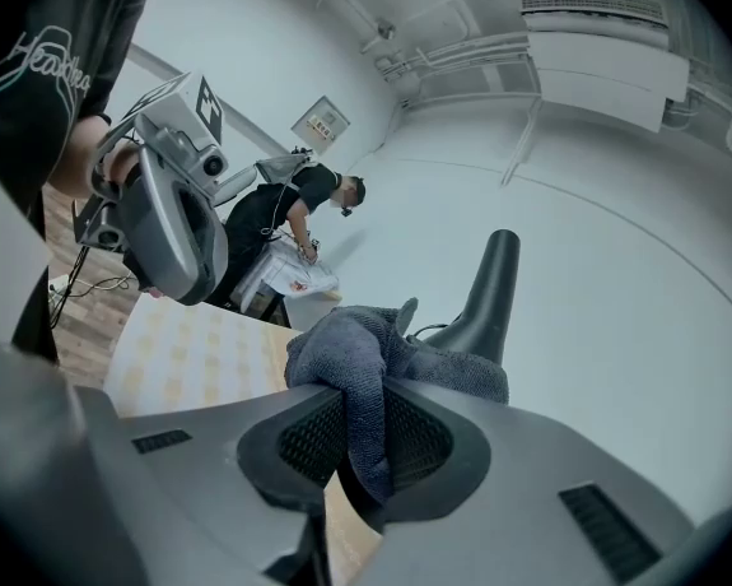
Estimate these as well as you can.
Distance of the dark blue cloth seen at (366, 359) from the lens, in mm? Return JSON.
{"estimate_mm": 97}
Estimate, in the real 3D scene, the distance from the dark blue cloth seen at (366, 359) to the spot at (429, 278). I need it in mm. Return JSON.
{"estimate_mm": 1107}
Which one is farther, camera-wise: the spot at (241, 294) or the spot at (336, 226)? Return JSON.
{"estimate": "spot at (336, 226)"}
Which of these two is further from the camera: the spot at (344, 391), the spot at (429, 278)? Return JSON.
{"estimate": "spot at (429, 278)"}
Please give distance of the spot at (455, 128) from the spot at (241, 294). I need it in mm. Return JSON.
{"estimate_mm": 2460}
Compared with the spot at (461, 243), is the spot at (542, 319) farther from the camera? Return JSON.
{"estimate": false}
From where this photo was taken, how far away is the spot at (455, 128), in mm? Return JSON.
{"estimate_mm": 1429}
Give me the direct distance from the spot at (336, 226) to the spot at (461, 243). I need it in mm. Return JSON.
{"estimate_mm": 1382}
